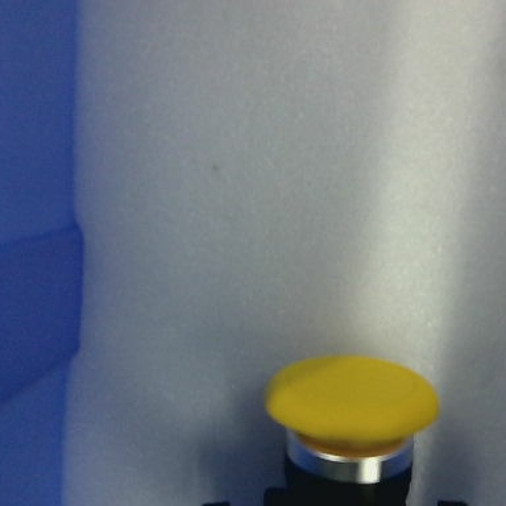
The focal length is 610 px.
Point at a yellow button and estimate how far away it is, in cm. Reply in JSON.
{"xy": [347, 402], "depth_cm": 13.9}
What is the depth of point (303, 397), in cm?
14.0
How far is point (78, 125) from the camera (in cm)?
14.8
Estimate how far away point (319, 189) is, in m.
0.148
